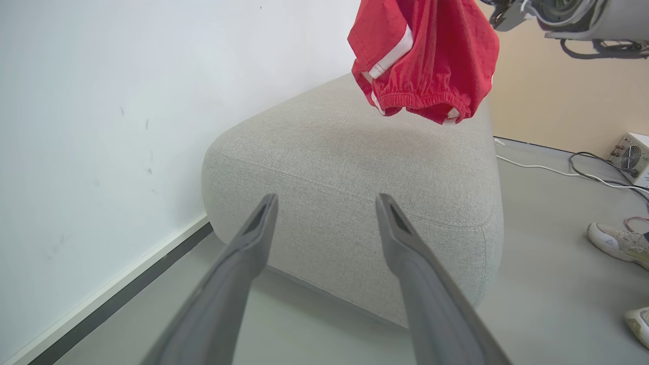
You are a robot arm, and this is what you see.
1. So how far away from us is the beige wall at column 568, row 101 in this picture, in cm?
Estimated at 106.0 cm.
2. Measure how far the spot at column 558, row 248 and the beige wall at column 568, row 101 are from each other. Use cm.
Somewhere around 80.2 cm.
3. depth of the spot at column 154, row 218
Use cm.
The depth is 54.7 cm.
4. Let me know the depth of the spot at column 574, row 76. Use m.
That's 1.004 m.
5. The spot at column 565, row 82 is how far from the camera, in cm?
The depth is 103.1 cm.
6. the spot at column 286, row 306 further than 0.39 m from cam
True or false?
True.
